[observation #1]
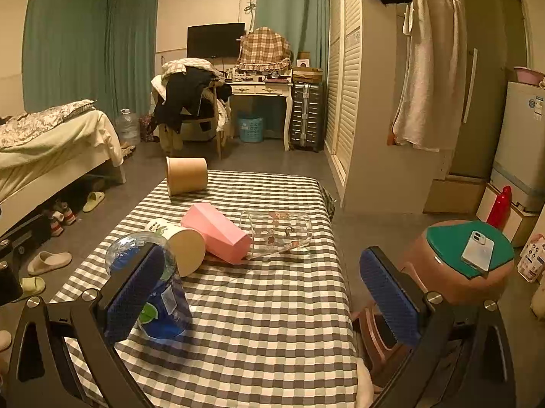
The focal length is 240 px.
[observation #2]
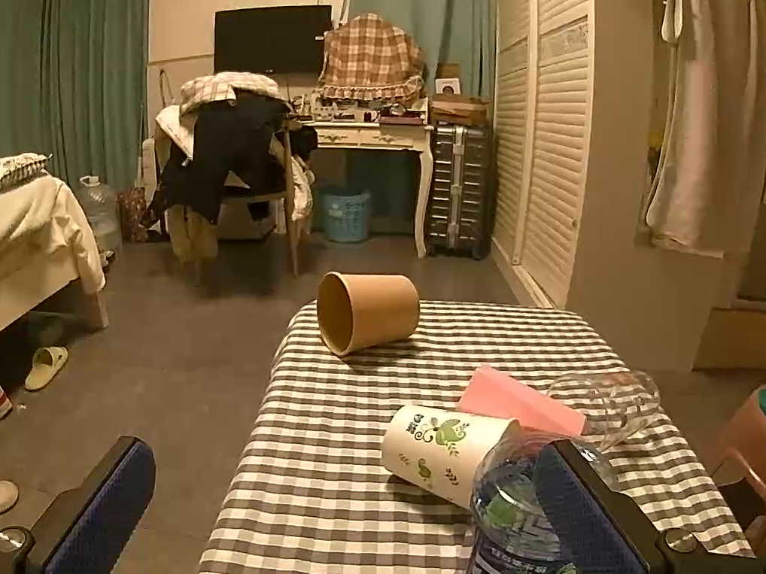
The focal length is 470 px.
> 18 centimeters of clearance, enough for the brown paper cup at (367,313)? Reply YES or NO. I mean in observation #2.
YES
